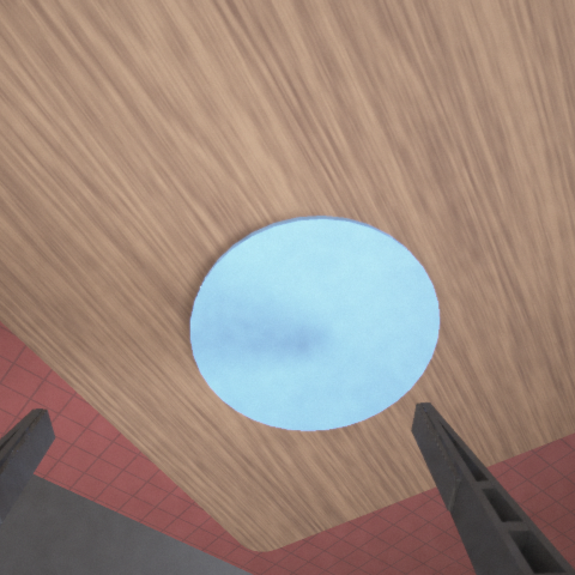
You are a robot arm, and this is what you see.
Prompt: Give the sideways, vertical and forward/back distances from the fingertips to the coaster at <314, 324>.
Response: 2.6 cm right, 1.2 cm up and 3.4 cm forward

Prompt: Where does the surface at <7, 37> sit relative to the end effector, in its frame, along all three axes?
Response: 5.8 cm left, 9.9 cm up and 3.6 cm forward

